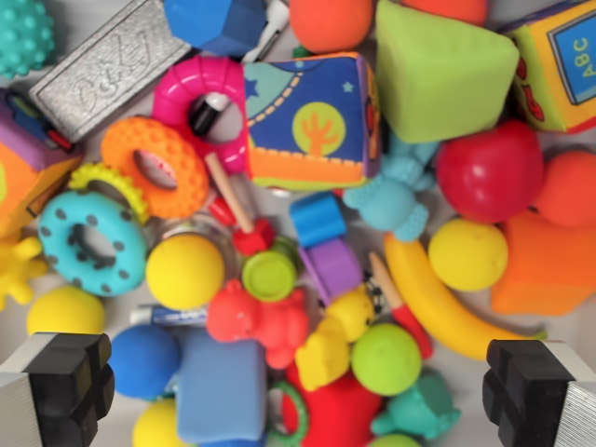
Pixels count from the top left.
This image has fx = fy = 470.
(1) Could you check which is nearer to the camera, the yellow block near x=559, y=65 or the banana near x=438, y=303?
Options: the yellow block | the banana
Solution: the yellow block
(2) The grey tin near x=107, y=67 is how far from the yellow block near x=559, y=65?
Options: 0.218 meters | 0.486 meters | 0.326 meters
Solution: 0.326 meters
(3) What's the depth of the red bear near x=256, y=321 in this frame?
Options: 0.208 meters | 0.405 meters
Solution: 0.405 meters
